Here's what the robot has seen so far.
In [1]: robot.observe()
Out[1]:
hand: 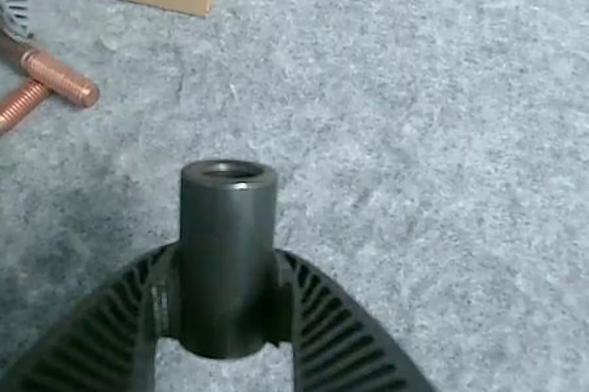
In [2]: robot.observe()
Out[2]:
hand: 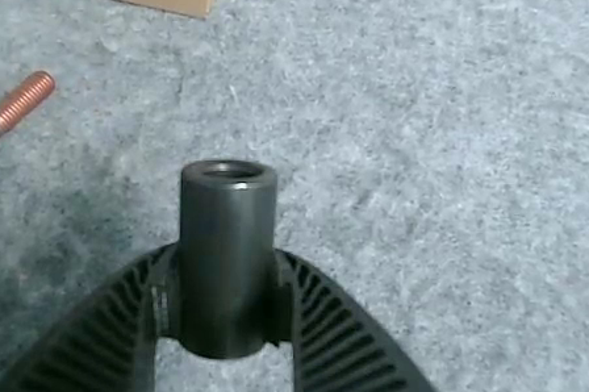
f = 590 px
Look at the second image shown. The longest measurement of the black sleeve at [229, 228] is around 3.9 centimetres.
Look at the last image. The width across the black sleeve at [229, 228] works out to 1.8 centimetres.
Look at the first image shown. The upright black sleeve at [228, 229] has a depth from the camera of 11.1 centimetres.
